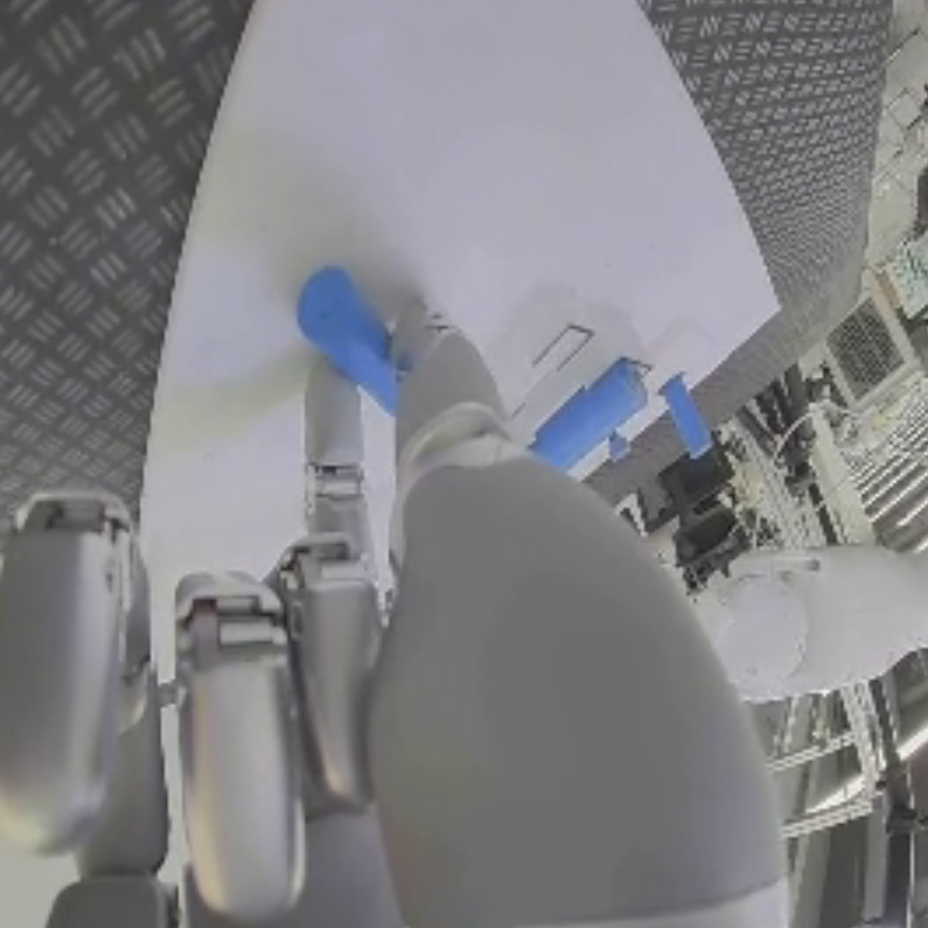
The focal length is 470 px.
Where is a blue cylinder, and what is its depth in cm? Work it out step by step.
Position in the image: (334, 313)
Opposite edges: (330, 359), (381, 323)
Size in pixels = √((381 - 330)² + (359 - 323)²) = 62 px
True size ≈ 1.4 cm
Depth = focal length × true size / size in pixels = 470 × 1.4 / 62 = 10.6 cm
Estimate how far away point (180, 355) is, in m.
0.097
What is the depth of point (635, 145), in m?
0.106
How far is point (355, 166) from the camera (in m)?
0.081
